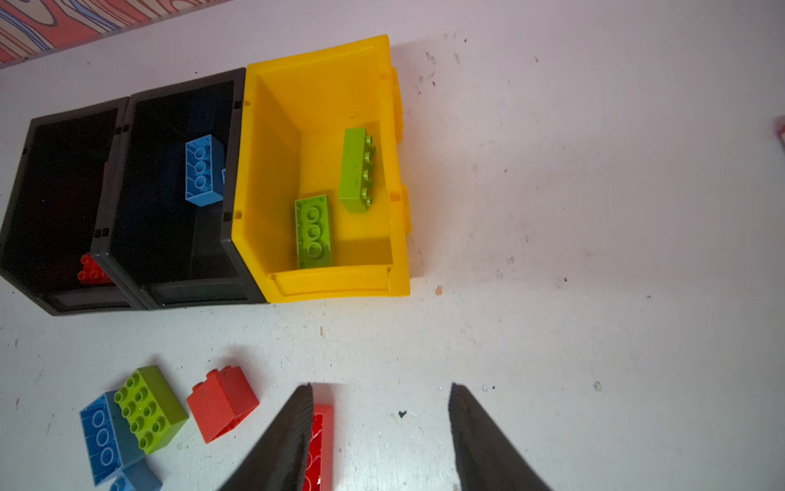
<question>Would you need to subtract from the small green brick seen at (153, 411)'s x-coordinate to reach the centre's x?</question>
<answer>No</answer>
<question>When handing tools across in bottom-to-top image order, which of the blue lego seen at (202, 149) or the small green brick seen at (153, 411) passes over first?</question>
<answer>The small green brick</answer>
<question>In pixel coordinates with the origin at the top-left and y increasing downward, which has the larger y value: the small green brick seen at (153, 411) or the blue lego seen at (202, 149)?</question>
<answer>The small green brick</answer>
